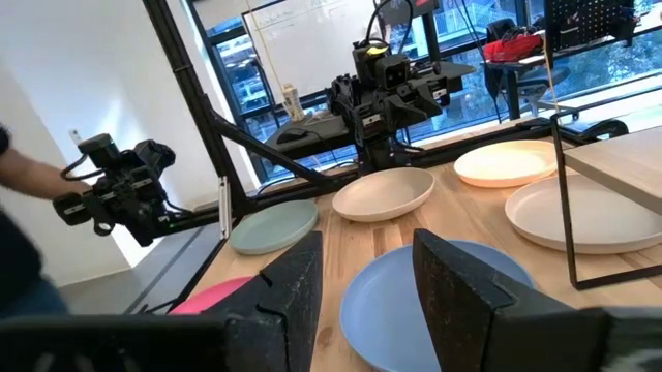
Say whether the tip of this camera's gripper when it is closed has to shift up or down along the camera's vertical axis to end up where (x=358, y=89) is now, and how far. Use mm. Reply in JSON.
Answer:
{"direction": "up", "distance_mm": 214}

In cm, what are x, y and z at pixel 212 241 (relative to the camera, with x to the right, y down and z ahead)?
(-29.0, 12.7, 77.9)

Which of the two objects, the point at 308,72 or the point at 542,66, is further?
the point at 308,72

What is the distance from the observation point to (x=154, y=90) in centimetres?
295.4

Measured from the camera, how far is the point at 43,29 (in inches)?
97.37

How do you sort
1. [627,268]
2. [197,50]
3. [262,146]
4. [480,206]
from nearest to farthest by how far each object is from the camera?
[627,268], [480,206], [262,146], [197,50]

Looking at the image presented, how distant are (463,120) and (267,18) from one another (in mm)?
2184

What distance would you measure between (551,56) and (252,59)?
8.502 feet

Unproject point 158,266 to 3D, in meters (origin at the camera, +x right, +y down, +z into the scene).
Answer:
(-1.513, 0.675, 2.827)

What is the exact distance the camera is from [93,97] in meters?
2.77

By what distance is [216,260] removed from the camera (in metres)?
0.64

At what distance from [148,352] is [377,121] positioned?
0.56 metres

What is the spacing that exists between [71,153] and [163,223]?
236.4 centimetres

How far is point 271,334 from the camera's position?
5.0 cm

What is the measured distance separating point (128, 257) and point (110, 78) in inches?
61.79

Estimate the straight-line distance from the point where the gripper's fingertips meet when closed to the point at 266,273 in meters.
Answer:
0.04

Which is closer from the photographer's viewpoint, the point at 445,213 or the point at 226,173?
the point at 445,213

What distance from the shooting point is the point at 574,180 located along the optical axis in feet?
1.65

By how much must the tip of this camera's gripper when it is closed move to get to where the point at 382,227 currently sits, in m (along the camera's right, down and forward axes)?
(0.067, 0.052, 0.465)

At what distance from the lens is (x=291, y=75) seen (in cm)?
332.9

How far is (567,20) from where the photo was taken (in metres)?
1.96

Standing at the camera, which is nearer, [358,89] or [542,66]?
[358,89]

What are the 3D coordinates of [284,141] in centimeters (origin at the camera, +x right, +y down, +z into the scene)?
(-18.3, -16.2, 118.8)

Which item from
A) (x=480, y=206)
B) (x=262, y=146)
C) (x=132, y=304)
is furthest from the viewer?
(x=132, y=304)

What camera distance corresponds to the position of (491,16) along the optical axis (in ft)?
10.47

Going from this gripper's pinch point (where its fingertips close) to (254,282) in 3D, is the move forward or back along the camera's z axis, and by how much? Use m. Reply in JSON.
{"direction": "back", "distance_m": 0.040}

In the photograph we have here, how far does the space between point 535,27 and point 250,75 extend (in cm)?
252.3
